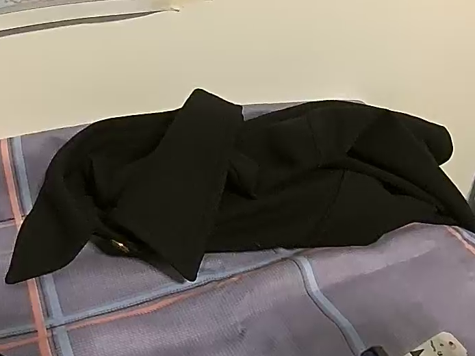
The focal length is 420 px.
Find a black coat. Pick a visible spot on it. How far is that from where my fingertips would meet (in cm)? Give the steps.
Where the fingertips would meet: at (178, 340), depth ≈ 13.1 cm
Black coat: at (171, 186), depth ≈ 30.8 cm
Ahead = object depth − fingertip depth = 30.8 − 13.1 = 17.7 cm
Right of the fingertips ≈ -0.6 cm
Down from the fingertips ≈ -6.8 cm
Distance = √(ahead² + right² + down²) = √(17.7² + (-0.6)² + (-6.8)²) = 19.0 cm
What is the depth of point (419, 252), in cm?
35.6
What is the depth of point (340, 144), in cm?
36.0
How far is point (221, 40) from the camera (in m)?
0.420
